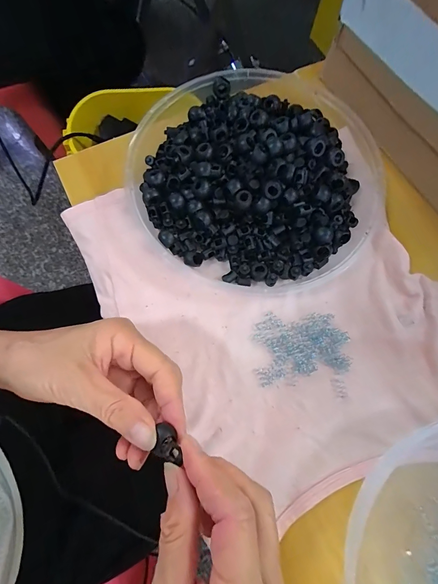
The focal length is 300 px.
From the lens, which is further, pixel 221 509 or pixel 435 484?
pixel 435 484

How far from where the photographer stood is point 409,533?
23.1 centimetres

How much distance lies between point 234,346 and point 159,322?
2.81 inches

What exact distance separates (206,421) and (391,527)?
16.2 cm

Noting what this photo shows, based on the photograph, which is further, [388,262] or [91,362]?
[388,262]

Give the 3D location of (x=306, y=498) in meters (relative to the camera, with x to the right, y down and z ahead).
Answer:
(0.069, 0.163, 0.237)

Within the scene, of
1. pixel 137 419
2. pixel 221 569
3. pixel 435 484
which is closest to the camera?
pixel 221 569

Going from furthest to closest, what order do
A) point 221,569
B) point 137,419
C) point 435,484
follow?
point 435,484 > point 137,419 > point 221,569

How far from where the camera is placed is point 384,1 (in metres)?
0.254

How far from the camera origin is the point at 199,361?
0.872 ft

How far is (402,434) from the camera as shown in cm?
25.0

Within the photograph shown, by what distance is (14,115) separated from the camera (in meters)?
0.940

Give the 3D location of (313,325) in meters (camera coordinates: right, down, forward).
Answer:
(0.086, 0.030, 0.274)

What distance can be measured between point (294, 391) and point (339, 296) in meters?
0.098

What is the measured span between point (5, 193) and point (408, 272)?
102.9 centimetres

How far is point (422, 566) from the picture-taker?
0.225m

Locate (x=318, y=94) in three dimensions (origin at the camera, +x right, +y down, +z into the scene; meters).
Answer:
(0.101, -0.201, 0.306)

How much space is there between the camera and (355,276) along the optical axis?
289 millimetres

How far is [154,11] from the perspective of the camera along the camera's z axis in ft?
3.798

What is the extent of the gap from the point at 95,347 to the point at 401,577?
27.8 cm

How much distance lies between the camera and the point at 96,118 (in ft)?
1.744

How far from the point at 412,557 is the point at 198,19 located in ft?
5.631

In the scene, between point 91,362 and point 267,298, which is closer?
point 91,362
